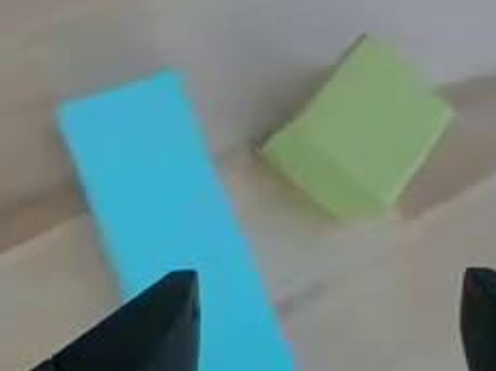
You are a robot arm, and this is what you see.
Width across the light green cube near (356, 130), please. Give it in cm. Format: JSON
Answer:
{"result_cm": 2.9}
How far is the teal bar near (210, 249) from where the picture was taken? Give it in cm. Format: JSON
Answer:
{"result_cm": 15.7}
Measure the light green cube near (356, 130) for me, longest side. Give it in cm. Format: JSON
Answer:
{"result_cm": 4.1}
